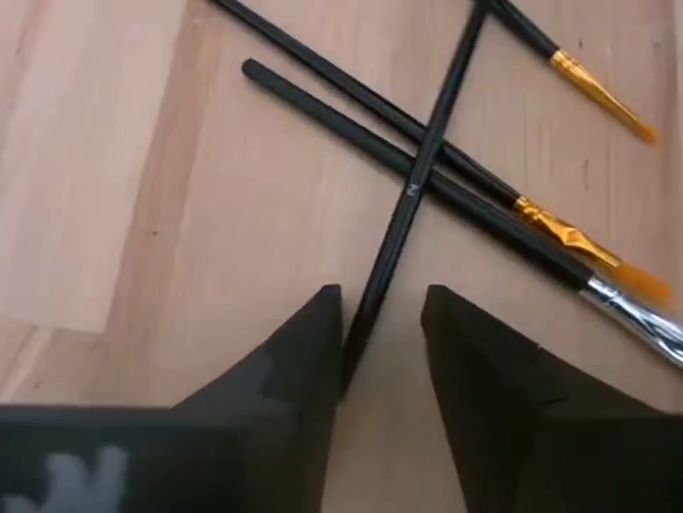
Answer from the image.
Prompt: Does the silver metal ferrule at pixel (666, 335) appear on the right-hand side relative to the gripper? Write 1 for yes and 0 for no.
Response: 1

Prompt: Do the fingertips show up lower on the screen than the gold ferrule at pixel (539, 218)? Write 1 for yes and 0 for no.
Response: 1

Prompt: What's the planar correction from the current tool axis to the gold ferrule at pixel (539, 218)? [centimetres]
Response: right: 3.7, then up: 2.5

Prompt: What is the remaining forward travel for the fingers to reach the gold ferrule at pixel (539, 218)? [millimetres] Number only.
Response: 14

